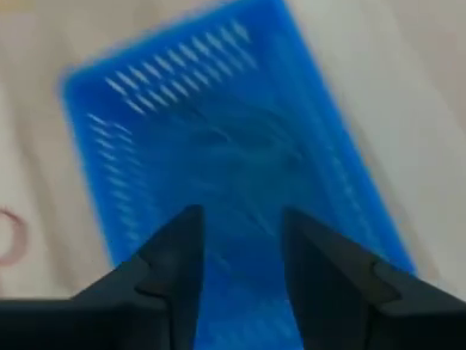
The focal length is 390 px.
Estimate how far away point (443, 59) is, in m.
0.213
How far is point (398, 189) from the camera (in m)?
0.205
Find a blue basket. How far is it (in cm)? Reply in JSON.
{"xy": [209, 128], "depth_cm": 22.7}
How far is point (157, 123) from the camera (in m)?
0.233
